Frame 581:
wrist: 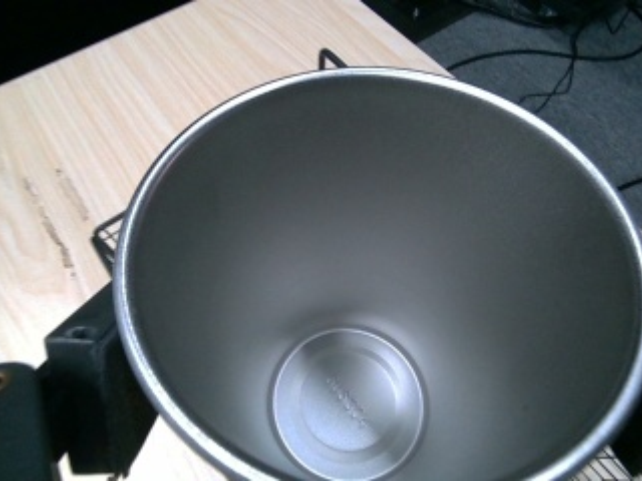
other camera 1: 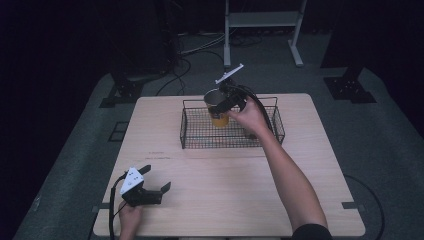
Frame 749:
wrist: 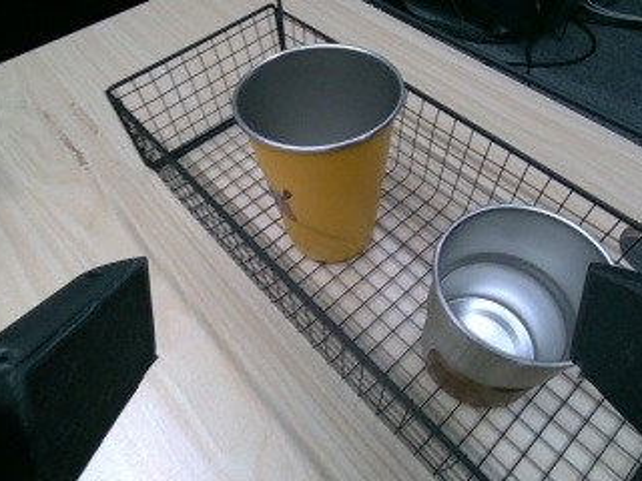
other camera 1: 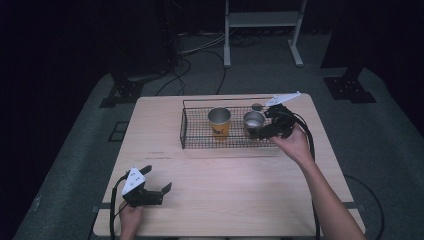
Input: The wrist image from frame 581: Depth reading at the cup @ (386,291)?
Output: 12.4cm from the camera.
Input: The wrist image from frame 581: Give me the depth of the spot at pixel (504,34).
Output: Depth: 137.6cm.
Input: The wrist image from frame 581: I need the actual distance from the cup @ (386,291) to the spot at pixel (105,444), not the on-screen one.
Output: That's roughly 7.9cm.
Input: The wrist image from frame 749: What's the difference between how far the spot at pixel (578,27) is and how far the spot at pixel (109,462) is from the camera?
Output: 133.8cm, approximately.
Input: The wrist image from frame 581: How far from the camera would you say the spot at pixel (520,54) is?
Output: 133.6cm.
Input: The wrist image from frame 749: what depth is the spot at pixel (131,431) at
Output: Its depth is about 23.9cm.
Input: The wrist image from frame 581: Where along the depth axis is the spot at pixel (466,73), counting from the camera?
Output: Approximately 130.6cm.
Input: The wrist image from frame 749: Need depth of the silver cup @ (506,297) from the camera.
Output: It's about 25.3cm away.
